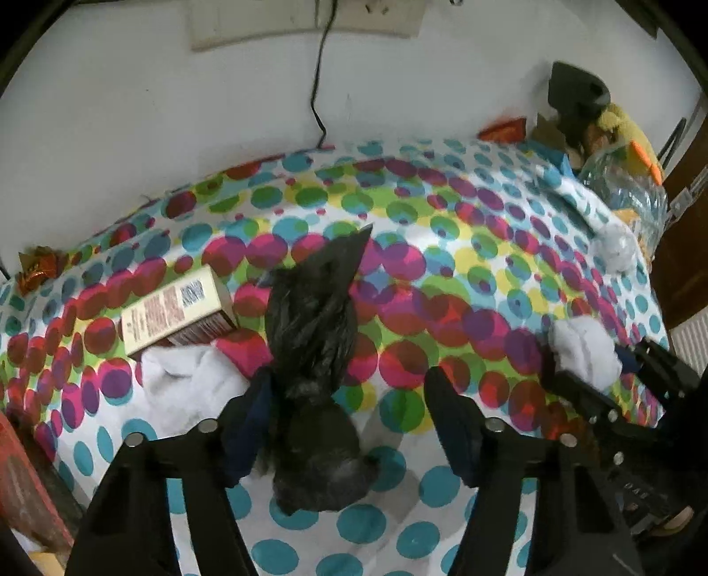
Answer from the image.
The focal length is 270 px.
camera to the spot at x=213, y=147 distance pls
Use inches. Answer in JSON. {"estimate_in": 6.8}
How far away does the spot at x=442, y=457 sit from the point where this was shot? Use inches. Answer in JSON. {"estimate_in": 4.9}
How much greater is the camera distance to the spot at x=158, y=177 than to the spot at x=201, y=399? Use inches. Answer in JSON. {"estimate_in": 2.8}
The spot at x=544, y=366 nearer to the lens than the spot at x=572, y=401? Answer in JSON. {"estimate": false}
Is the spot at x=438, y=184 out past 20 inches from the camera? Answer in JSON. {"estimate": false}
